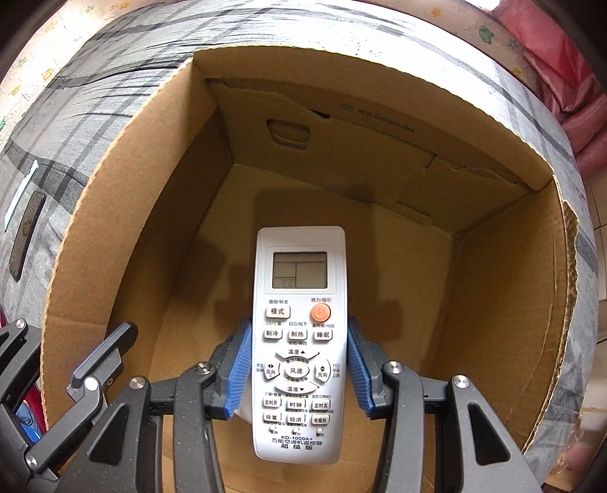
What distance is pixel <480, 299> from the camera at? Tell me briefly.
Pixel <480, 299> sits about 11.6 cm away.
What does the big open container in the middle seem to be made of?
Brown corrugated cardboard
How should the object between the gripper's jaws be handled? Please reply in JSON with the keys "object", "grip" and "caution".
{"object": "white remote control", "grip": "hold it gently by its long sides", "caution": "avoid pressing the buttons or squeezing the screen"}
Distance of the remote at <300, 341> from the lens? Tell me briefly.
Estimated at 10.6 cm.
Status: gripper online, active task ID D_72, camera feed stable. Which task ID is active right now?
D_72
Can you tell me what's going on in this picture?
A robotic gripper with blue pads holds a white remote control over an open cardboard box that sits on grey plaid fabric.
